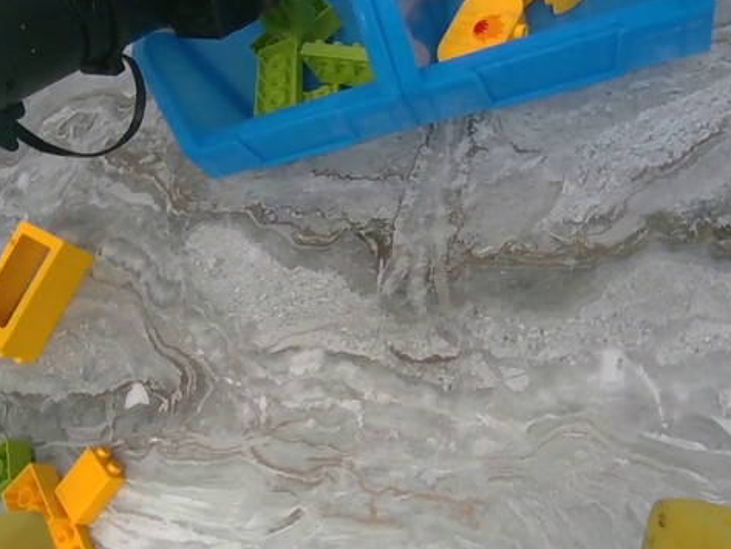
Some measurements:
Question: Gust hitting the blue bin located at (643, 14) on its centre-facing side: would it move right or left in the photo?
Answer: Right.

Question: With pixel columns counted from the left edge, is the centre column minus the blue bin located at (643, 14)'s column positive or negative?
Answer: Negative.

